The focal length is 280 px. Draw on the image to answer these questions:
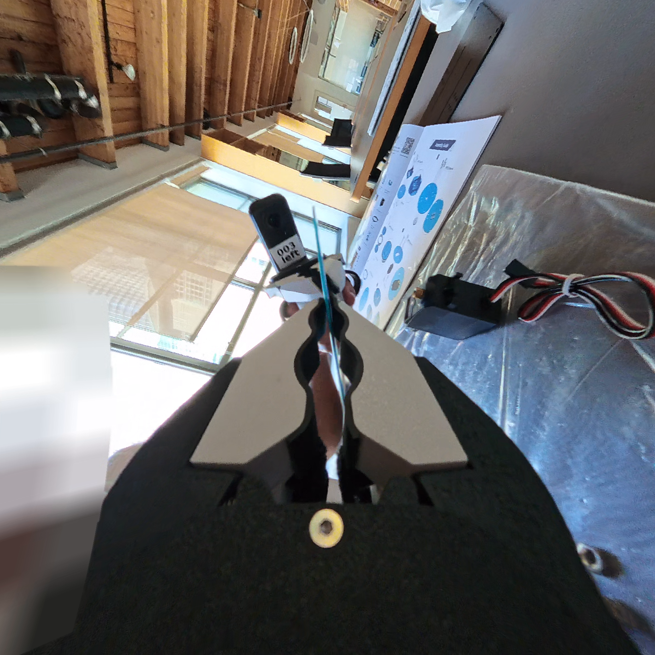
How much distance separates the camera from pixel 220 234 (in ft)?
10.49

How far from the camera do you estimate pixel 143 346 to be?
81.31 inches

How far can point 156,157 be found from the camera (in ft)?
12.97

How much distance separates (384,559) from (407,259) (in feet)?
1.02

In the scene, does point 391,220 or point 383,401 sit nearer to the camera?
point 383,401

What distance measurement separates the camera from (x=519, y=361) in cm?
13.6

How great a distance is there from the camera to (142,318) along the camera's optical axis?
6.719 feet

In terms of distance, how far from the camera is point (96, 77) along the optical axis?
2.74 metres

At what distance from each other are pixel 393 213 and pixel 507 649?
0.45 meters

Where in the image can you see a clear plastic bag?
(543, 396)

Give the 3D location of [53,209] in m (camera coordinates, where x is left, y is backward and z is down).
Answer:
(2.308, -2.451, -1.001)

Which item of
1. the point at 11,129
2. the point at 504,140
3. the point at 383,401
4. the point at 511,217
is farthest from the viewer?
the point at 11,129

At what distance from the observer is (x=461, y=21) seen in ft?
1.28

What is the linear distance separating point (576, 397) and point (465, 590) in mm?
99

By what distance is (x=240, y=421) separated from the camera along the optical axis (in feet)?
0.24

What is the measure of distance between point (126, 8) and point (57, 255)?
3.12m

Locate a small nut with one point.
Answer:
(591, 565)

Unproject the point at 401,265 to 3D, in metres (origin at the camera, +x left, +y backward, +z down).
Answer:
(-0.088, -0.336, -0.074)

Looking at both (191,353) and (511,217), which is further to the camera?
(191,353)

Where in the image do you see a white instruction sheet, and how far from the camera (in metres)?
[414,220], 0.338 metres
